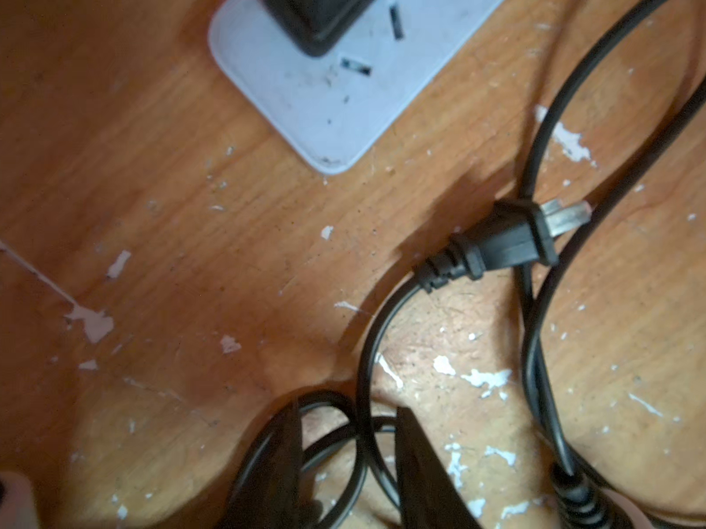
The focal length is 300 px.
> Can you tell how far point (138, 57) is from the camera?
approx. 85 millimetres
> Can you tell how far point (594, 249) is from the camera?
approx. 117 millimetres
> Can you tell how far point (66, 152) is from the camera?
approx. 86 millimetres
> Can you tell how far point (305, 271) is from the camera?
approx. 102 millimetres
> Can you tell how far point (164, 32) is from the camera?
approx. 85 millimetres
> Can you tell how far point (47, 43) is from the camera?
approx. 81 millimetres
